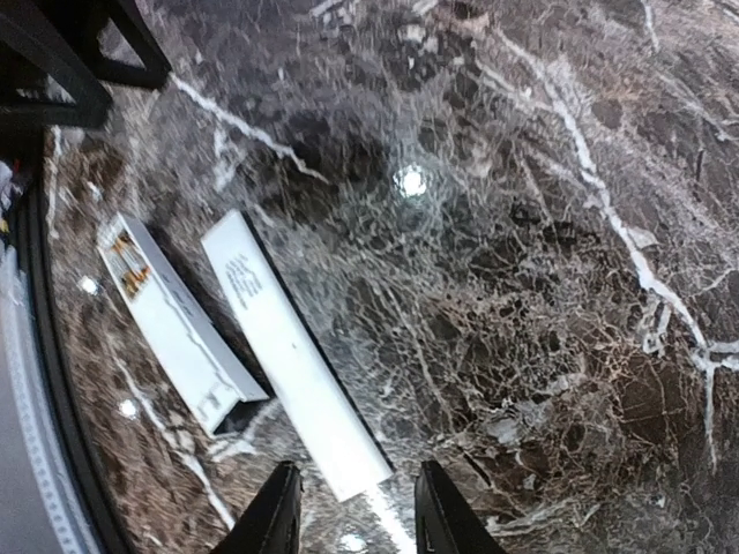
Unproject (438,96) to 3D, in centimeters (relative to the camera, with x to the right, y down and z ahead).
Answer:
(3.9, -8.8, 17.6)

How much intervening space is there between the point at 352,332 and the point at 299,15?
21.0 cm

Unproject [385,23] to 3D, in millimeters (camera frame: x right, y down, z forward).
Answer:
(15, -147, 197)

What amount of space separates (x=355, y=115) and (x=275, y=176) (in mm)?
52

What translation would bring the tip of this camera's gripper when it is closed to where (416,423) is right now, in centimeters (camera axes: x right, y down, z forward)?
(2.3, 0.7, 6.0)

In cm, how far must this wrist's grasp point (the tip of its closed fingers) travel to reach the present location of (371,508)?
7.6

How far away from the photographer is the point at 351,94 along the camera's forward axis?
0.194 m

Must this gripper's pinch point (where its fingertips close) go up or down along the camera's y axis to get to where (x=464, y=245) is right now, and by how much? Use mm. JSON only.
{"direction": "up", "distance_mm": 65}

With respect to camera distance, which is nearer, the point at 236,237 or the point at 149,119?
the point at 236,237

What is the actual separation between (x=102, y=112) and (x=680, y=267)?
239mm

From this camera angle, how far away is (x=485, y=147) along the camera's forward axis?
0.163 meters

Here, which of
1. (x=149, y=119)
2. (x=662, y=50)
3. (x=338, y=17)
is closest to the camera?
(x=662, y=50)

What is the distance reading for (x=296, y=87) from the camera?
0.210m

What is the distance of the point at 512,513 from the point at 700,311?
0.112 meters

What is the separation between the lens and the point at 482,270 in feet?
0.509

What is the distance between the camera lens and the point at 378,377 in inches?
6.40

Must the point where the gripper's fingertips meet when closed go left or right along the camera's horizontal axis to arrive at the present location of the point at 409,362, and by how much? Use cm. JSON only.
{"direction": "right", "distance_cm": 2.0}

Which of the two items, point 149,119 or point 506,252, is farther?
point 149,119

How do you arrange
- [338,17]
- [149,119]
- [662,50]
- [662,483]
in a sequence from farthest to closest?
1. [149,119]
2. [338,17]
3. [662,50]
4. [662,483]

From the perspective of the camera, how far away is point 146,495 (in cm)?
19.9

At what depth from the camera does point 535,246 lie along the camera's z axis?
0.149m

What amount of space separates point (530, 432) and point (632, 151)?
12.7 cm

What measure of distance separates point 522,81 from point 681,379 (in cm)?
15.0

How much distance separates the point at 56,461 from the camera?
0.235 meters

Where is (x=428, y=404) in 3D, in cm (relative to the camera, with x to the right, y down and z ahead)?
(2.8, 5.1, 15.3)

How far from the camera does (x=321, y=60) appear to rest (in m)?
0.207

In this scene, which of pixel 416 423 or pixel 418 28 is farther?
pixel 418 28
